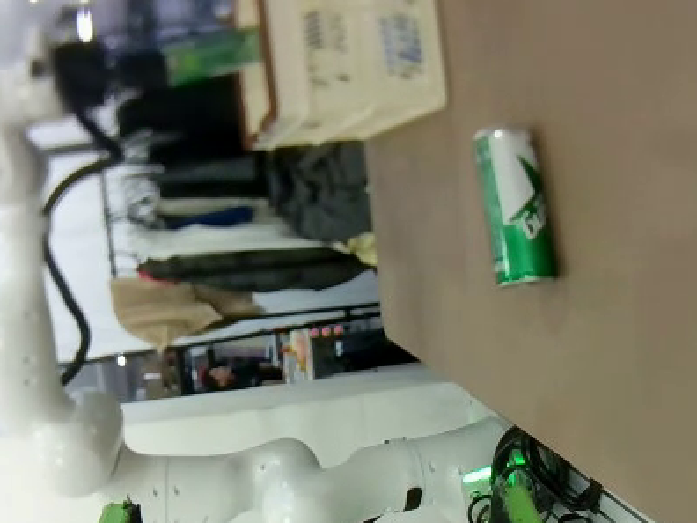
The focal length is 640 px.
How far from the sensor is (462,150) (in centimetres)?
69.2

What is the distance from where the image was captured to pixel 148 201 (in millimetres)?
1850

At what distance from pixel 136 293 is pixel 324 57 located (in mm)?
1297

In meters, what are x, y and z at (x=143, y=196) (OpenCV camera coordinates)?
(-0.619, -0.204, 1.872)

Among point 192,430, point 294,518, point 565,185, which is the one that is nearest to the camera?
point 565,185

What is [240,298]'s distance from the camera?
1822mm

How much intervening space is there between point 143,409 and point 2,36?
1919 millimetres

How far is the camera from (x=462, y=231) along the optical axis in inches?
28.30

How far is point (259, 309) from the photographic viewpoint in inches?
73.90

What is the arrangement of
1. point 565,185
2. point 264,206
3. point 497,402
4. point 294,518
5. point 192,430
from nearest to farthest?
1. point 565,185
2. point 497,402
3. point 294,518
4. point 192,430
5. point 264,206

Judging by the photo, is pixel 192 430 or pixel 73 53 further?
pixel 192 430

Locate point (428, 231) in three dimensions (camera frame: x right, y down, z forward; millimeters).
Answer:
(105, -40, 835)

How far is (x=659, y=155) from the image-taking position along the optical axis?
37.2 centimetres

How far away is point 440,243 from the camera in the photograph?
79.0 centimetres

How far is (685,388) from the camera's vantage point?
1.192ft

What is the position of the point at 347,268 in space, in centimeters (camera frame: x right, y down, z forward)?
(-0.2, 1.9, 177.2)

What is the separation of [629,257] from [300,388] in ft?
4.665

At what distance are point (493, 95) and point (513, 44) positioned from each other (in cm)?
6.7

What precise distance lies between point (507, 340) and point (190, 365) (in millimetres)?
1962

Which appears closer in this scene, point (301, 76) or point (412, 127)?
point (301, 76)

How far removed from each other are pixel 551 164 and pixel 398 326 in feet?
1.817

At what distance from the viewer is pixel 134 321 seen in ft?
5.857

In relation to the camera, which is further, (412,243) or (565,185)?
(412,243)
